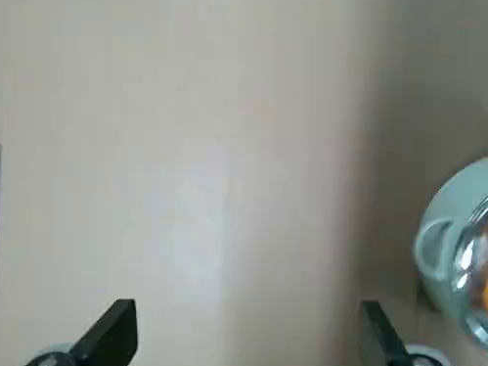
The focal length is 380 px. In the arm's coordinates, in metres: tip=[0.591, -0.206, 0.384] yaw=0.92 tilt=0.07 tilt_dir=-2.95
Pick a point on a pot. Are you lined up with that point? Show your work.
Pot: pixel (446, 245)
Going straight down, the gripper lands at: (284, 197)
Error right in the image ~ 0.181 m
Error up in the image ~ -0.038 m
Image right, in the arm's axes = (cos(yaw), sin(yaw)) = (cos(0.92), sin(0.92)) = (0.606, 0.796)
Image up, in the arm's axes = (-sin(yaw), cos(yaw)) = (-0.796, 0.606)
Move = error right * image right + error up * image up = 0.181 * (0.606, 0.796) + (-0.038) * (-0.796, 0.606) = (0.140, 0.121) m
Target = tip + move = (0.591, -0.206) + (0.140, 0.121) = (0.731, -0.085) m
Length of the move = sqrt(0.140**2 + 0.121**2) = 0.185 m
Lined up (within 0.02 m)? 0.185 >= 0.02, so no
